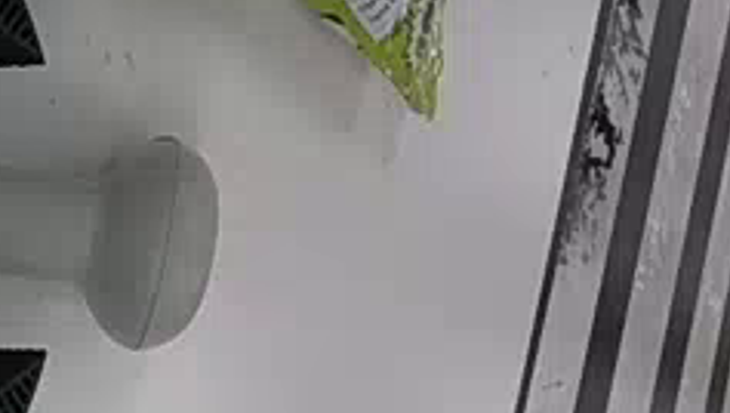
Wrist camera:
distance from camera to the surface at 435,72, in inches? 13 in
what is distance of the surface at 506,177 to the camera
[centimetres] 47 cm
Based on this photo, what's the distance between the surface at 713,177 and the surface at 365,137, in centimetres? 365 cm
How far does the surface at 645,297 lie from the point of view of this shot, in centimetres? 303 cm
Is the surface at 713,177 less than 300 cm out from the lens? no
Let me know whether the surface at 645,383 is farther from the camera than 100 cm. yes
